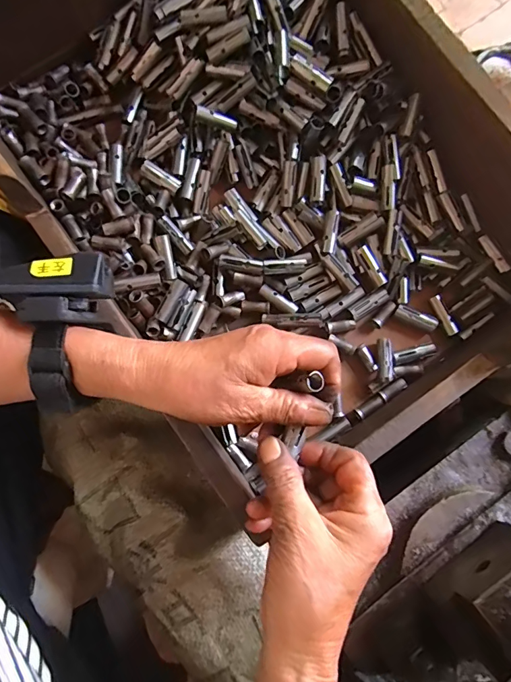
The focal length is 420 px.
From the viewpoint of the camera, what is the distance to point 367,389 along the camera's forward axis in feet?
1.188

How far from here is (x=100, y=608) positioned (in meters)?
0.542

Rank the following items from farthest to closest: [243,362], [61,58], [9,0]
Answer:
1. [61,58]
2. [9,0]
3. [243,362]

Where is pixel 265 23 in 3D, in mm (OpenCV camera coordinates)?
(9, -262, 344)

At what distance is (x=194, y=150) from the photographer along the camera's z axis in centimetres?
36.5

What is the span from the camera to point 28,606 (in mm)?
402

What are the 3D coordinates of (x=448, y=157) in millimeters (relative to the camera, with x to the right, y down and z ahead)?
(163, -156, 354)

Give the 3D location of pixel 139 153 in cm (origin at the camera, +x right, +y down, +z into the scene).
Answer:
(-10.4, -16.8, 37.2)

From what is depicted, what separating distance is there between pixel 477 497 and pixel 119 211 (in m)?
0.351

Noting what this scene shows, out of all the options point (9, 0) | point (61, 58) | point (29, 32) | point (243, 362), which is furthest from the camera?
point (61, 58)

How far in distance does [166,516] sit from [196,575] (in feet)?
0.166

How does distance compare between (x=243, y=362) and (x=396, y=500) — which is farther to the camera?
(x=396, y=500)

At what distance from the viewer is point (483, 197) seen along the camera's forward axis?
352mm

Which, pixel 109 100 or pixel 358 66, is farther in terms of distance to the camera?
pixel 109 100

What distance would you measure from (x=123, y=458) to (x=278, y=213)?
0.253m

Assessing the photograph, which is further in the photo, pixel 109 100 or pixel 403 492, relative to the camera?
pixel 109 100

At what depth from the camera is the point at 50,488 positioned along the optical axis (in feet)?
1.460

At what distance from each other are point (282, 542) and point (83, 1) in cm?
44.2

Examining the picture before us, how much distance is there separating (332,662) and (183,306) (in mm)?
254

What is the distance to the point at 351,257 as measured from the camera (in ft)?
1.200

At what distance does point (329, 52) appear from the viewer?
344 mm

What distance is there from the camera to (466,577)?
263 millimetres

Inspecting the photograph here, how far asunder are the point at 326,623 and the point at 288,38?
16.24 inches
